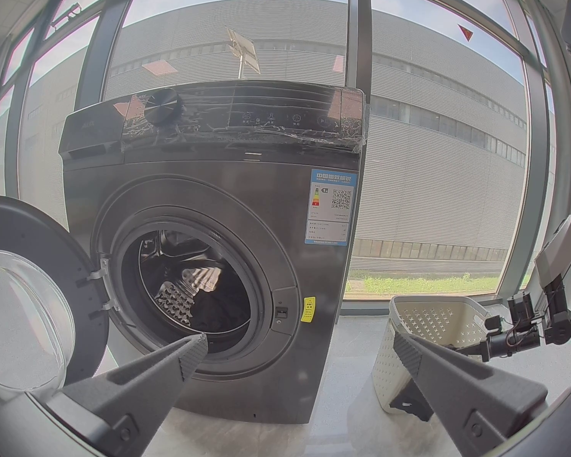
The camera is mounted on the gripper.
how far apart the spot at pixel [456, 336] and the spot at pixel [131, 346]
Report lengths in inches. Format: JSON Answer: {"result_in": 42.9}
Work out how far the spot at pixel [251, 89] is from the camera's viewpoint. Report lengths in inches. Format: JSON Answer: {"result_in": 9.8}
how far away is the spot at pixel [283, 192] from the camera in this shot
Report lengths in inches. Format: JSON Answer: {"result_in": 11.1}
